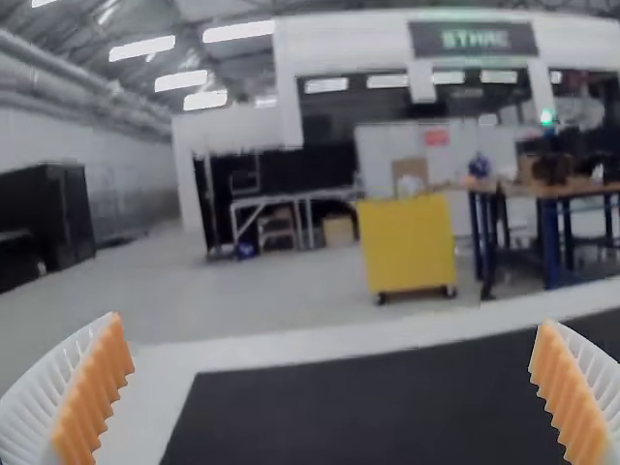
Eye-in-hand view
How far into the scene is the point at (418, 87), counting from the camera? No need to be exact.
5.3 metres
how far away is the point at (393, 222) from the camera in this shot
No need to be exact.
4.2 metres
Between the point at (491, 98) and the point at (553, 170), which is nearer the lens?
the point at (553, 170)
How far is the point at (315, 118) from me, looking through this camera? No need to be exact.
5.6 metres
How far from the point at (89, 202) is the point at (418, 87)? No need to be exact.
4.3 metres
